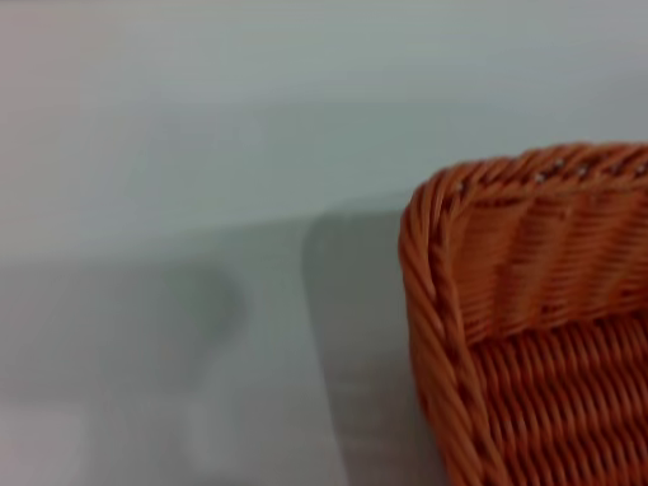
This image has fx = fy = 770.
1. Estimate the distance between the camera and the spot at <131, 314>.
331 millimeters.
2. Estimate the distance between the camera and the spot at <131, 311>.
332 millimeters.
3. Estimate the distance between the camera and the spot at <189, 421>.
317 millimeters.
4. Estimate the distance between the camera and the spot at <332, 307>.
358 millimeters.
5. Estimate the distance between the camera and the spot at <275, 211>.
374 millimeters.
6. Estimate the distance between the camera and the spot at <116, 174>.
361 millimeters.
